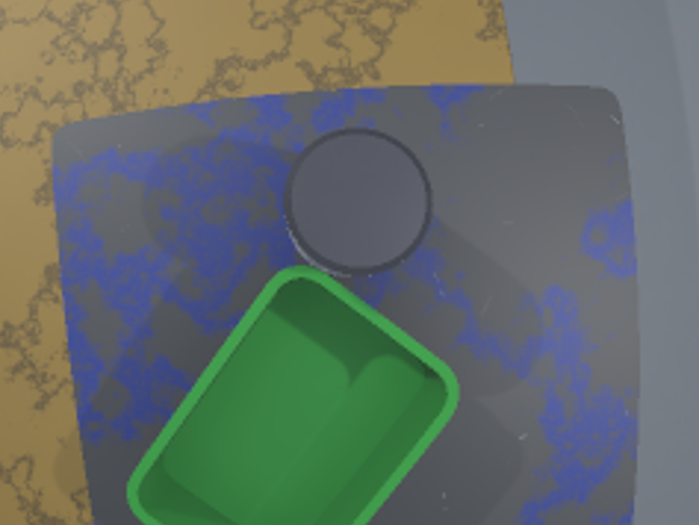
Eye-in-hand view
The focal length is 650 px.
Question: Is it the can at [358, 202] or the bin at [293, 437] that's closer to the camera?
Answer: The can

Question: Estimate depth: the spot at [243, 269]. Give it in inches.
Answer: 16.6in

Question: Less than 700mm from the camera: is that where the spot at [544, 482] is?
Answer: Yes

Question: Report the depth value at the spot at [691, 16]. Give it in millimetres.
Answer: 1267mm

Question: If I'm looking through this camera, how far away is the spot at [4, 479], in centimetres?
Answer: 40.6cm

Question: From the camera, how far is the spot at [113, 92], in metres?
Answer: 0.419m

